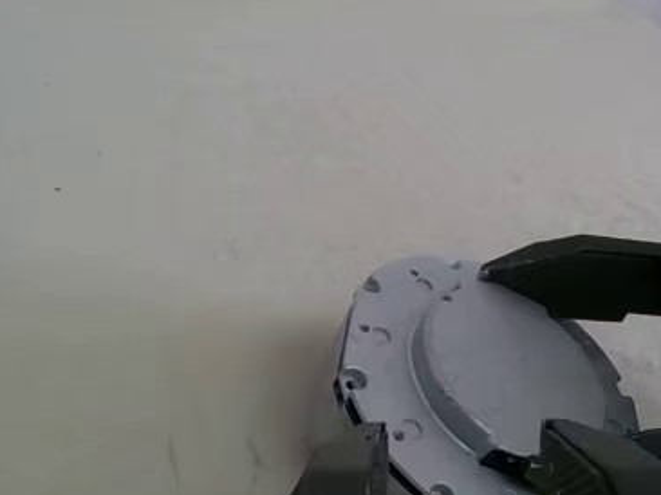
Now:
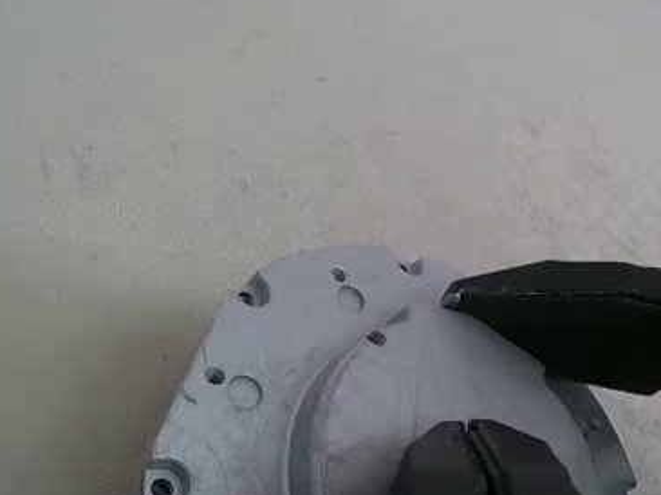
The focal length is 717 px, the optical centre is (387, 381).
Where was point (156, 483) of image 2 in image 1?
[347, 383]
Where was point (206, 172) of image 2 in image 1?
[305, 243]
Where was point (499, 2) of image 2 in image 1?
[474, 90]
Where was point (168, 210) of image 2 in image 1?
[288, 269]
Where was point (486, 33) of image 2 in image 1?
[469, 114]
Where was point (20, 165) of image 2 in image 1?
[200, 256]
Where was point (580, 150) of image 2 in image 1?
[558, 183]
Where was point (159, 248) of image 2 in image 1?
[289, 291]
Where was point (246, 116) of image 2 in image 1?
[320, 204]
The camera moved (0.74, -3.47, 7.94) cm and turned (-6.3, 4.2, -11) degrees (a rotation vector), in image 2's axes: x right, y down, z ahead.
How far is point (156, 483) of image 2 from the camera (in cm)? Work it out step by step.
Match in image 1: (347, 383)
Lens distortion: small
With the camera's turn undone = (347, 383) rotated by (6.3, -4.2, 11) degrees = (302, 291)
Parallax in y = 291 − 483 = -192 px
Pixels from centre = 291 − 381 = -90 px
Depth = (focal length × move down − pixels from centre × move ahead) / parallax = (717 × (-3.47) − (-90) × 7.94) / (-192) = (-2487.99 − (-714.6)) / (-192) = -1773.39 / (-192) = 9.2 cm
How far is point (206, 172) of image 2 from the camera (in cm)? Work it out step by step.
Match in image 1: (305, 243)
Lens distortion: small
With the camera's turn undone = (305, 243) rotated by (6.3, -4.2, 11) degrees = (285, 139)
Parallax in x = 285 − 206 = 79 px
Pixels from centre = 285 − 387 = -102 px
Depth = (focal length × move right − pixels from centre × move ahead) / parallax = (717 × 0.74 − (-102) × 7.94) / 79 = (530.58 − (-809.88)) / 79 = 1340.46 / 79 = 17.0 cm
